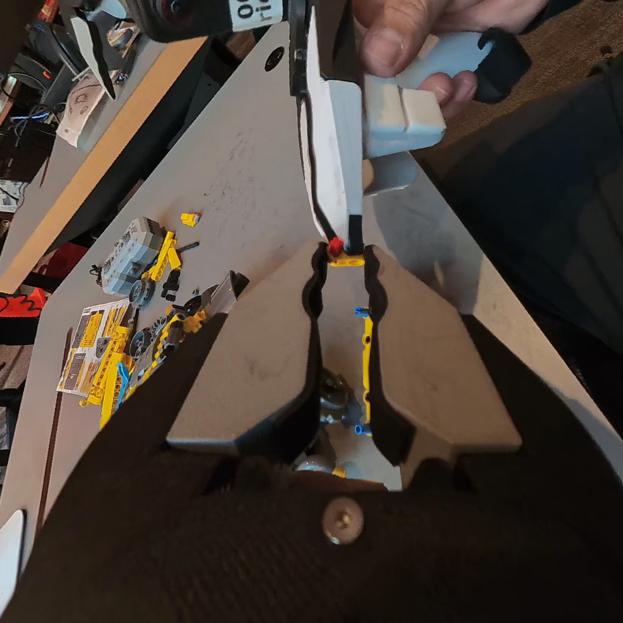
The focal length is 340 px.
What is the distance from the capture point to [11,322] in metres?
2.194

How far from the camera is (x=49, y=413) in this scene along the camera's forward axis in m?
0.573

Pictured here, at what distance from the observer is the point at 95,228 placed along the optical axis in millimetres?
806

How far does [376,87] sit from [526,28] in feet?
0.389

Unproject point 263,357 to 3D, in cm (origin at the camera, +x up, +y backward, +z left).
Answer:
(-1.0, -8.5, 1.1)

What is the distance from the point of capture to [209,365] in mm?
84

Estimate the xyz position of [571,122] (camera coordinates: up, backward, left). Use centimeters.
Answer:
(15.0, -23.6, -20.6)

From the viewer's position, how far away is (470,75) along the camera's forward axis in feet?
0.535

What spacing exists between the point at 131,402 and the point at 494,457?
72 mm

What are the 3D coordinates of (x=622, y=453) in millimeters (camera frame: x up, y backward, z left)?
(-56, -130, -125)

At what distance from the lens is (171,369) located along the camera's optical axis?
0.084m

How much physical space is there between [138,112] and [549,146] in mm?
531

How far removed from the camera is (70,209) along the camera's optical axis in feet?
2.003

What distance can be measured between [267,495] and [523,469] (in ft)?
0.142

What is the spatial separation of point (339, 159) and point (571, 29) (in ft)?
3.967

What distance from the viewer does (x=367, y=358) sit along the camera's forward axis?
0.201 m

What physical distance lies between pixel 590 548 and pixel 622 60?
0.340 metres

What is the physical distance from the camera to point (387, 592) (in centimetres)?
4.6
